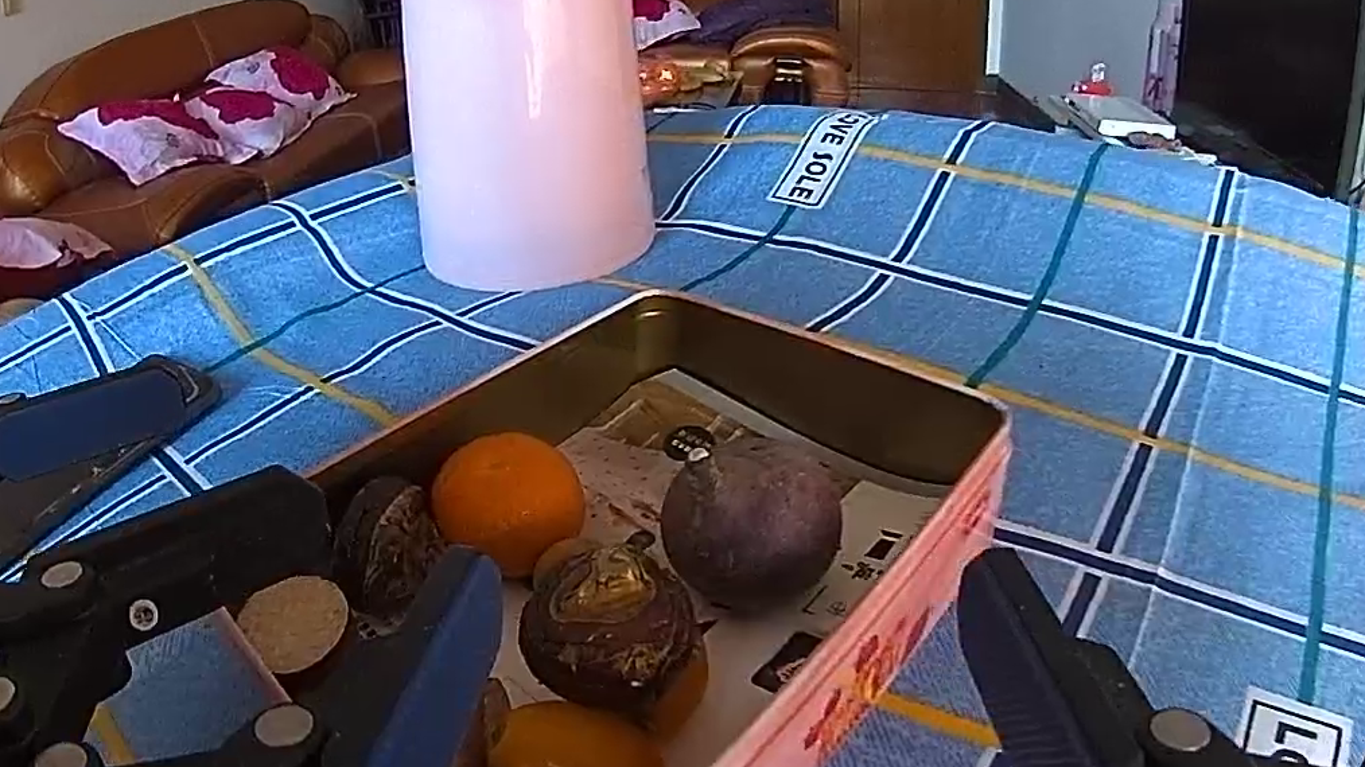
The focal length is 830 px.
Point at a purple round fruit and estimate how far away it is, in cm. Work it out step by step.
Pixel: (751, 522)
Edge pixels: (715, 448), (792, 601)
Apparent size = sqrt((792 - 715)^2 + (601 - 448)^2) = 171 px
True size ≈ 4.6 cm
Distance = focal length * true size / apparent size = 830 * 4.6 / 171 = 22.3 cm
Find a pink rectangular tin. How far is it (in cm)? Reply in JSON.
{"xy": [825, 711], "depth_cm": 17.1}
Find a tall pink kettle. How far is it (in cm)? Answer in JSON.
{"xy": [522, 85], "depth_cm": 38.9}
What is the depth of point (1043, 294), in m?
0.388
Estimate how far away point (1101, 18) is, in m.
2.730
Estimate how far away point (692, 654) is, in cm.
17.3
